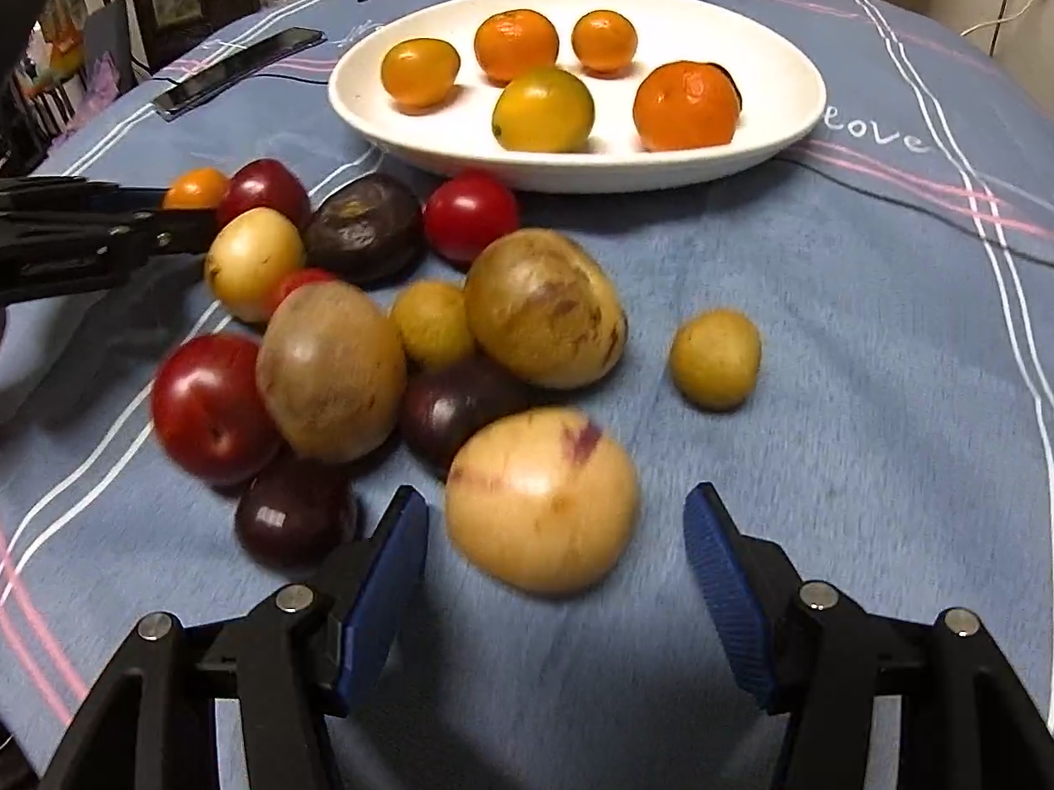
need width of the small yellow fruit seen at (x=714, y=354)
Measure in centimetres.
approx. 2.5 cm

Camera-wise, the tangerine seen at (x=686, y=106) or the white plate, which is closer?
the tangerine

